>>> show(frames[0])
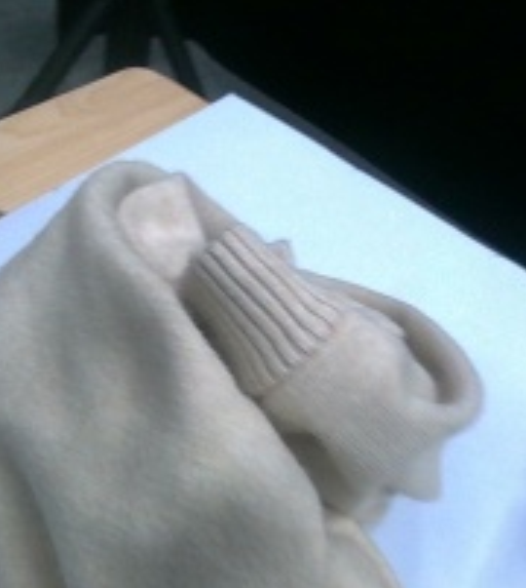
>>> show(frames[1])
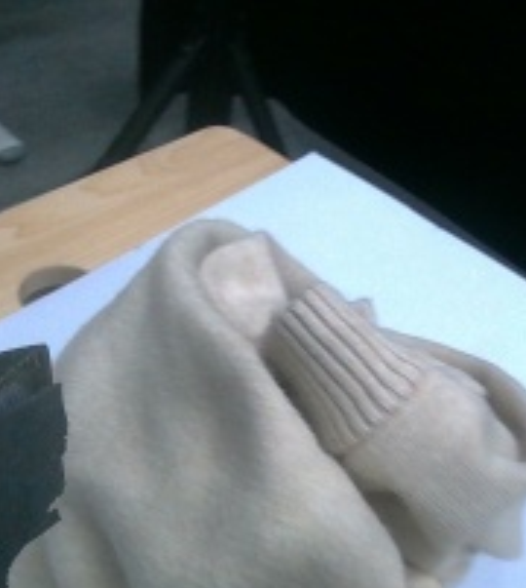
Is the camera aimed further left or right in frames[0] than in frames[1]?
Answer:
right
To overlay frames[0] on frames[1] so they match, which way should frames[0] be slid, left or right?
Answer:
right
